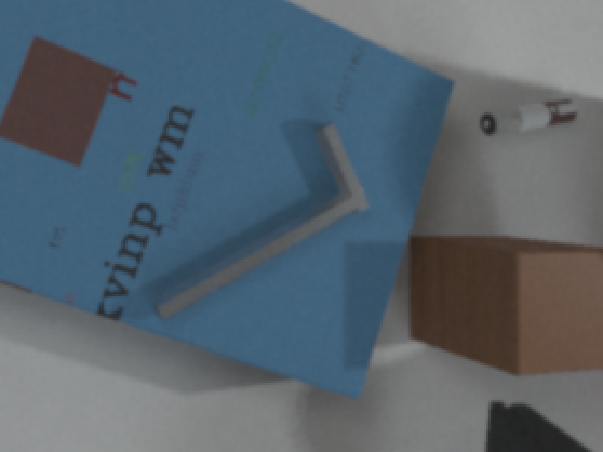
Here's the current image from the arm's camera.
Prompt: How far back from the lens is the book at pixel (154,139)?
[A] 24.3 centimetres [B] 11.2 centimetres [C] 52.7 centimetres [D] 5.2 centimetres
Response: A

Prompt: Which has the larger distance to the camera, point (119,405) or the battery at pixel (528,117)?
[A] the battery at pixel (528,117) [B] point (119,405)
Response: A

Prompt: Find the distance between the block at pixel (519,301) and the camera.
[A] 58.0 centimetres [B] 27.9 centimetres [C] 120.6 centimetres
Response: B

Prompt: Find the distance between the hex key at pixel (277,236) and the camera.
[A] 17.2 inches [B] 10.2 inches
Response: B

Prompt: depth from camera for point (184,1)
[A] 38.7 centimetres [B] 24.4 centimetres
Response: B

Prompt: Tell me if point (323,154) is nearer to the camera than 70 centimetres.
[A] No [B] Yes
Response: B

